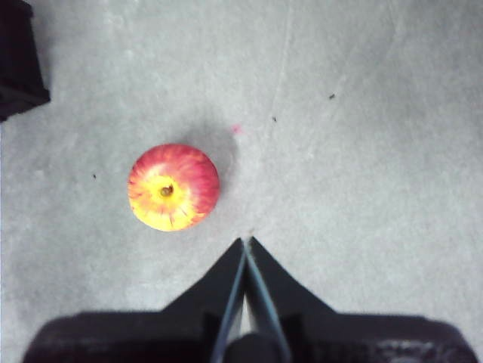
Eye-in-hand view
<question>Approach-axis distance from fingertips to the apple seen at [173, 184], please. Report lengths in cm.</question>
<answer>~13.6 cm</answer>
<question>can u tell if the apple seen at [173, 184] is left or right of gripper</question>
<answer>left</answer>
